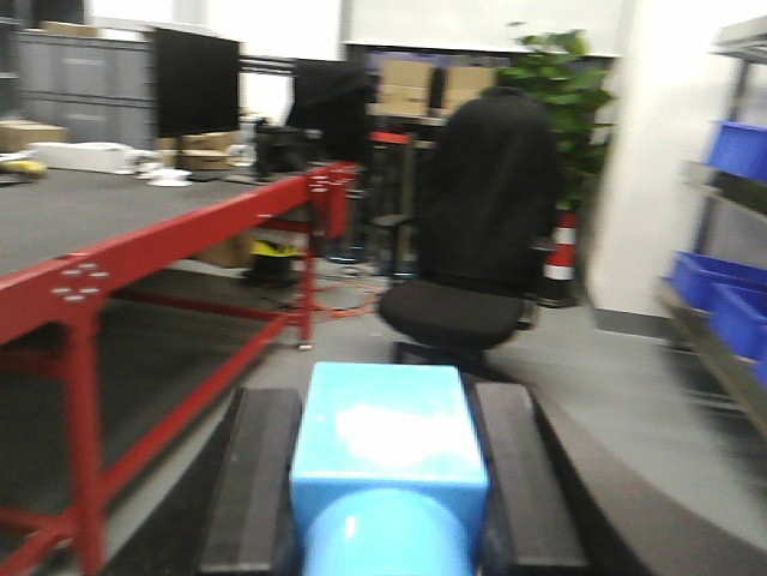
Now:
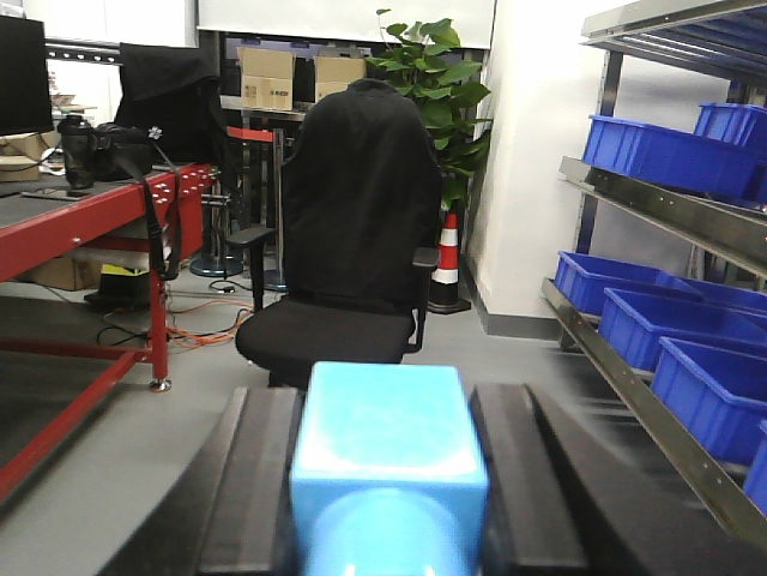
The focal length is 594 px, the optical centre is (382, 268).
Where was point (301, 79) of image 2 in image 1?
[434, 87]
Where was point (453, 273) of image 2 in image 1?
[567, 270]
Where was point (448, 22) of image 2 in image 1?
[577, 32]
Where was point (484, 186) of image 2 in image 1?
[603, 187]
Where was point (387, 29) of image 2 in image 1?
[520, 40]
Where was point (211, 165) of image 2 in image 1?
[356, 162]
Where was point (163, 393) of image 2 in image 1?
[307, 352]
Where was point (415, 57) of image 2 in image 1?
[543, 65]
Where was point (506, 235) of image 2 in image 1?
[623, 235]
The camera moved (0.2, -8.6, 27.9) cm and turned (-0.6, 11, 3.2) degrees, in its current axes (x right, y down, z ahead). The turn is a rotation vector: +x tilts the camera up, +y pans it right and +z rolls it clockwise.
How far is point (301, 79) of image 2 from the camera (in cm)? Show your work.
Match in image 1: (434, 87)
Lens distortion: small
Corrected for the turn = (434, 87) rotated by (0.6, -11, -3.2) degrees = (309, 80)
Parallax in x = 309 - 301 = 8 px, too small to triangulate
Depth by eye ≈ 305.2 cm
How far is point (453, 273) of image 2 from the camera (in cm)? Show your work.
Match in image 1: (567, 270)
Lens distortion: small
Corrected for the turn = (567, 270) rotated by (0.6, -11, -3.2) degrees = (447, 257)
Parallax in y = 257 - 273 = -16 px
Pixels from centre = 257 - 268 = -11 px
Depth = (focal length × move down - pixels from centre × move ahead) / parallax = (594 × (-8.6) - (-11) × 27.9) / (-16) = (-5108.4 - (-306.9)) / (-16) = -4801.5 / (-16) = 300.1 cm
